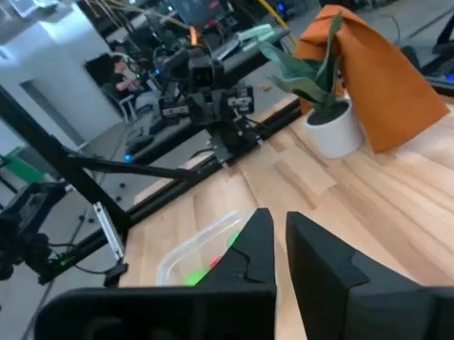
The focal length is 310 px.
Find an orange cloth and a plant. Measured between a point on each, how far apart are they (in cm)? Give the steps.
Orange cloth: pixel (400, 106), depth ≈ 47.4 cm
Plant: pixel (306, 79), depth ≈ 48.1 cm
Offset across the image ≈ 14.8 cm
Depth offset = 48.1 − 47.4 = 0.7 cm
Straight-line distance = √(offset across the image² + depth offset²) = √(14.8² + 0.7²) = 14.8 cm
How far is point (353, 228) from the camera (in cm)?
43.4
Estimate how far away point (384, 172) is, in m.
0.487
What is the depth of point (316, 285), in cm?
7.2
